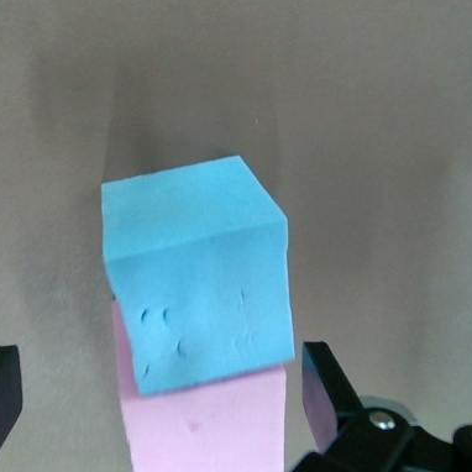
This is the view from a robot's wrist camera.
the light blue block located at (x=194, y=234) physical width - 5.4 centimetres
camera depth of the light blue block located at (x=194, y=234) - 14.5 centimetres
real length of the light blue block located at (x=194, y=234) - 7.9 centimetres
